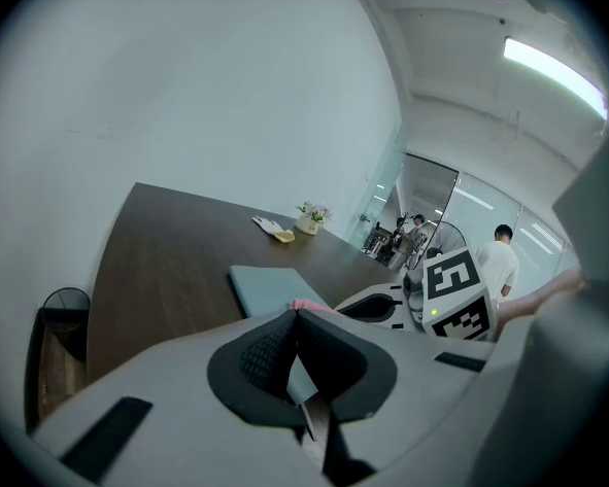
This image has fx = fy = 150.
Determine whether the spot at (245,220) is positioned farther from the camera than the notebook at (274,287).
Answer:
yep
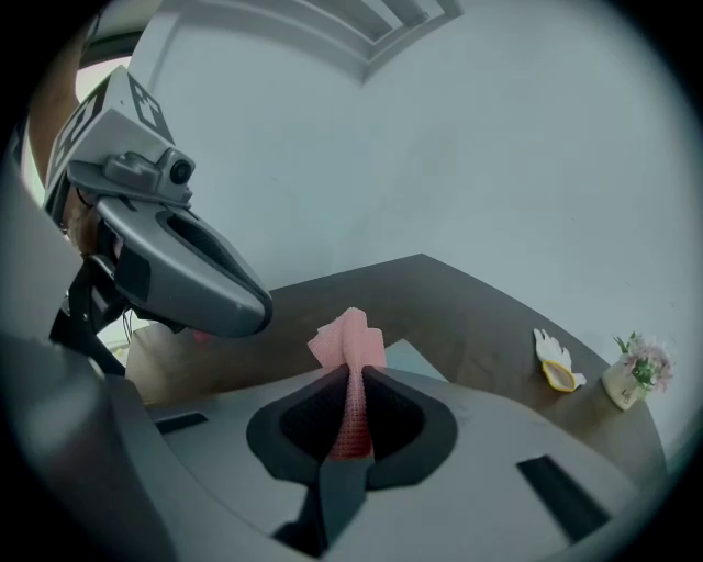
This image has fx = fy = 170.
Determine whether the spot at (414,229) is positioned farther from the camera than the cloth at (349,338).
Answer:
yep
